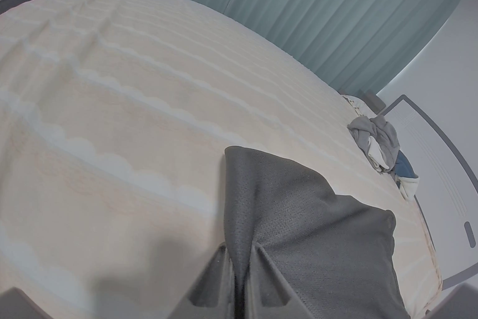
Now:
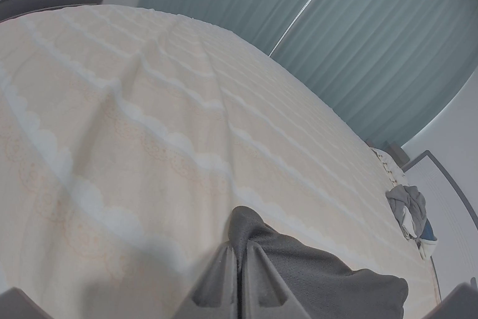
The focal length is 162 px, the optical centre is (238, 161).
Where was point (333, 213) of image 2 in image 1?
[208, 97]
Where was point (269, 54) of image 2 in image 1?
[224, 12]
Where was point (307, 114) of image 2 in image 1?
[234, 44]
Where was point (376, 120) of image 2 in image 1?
[346, 68]
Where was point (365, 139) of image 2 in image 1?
[338, 88]
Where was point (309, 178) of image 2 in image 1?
[182, 70]
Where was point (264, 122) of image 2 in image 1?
[147, 38]
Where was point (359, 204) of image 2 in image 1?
[278, 108]
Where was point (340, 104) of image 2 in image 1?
[306, 54]
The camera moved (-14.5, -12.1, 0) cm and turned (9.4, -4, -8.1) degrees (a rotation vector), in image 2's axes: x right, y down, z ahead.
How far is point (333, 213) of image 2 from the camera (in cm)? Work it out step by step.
In image 1: (208, 97)
Lens distortion: too large to triangulate
Depth by eye ≈ 19.9 cm
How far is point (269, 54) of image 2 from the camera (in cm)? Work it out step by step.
In image 1: (224, 12)
Lens distortion: too large to triangulate
Depth by eye ≈ 128.9 cm
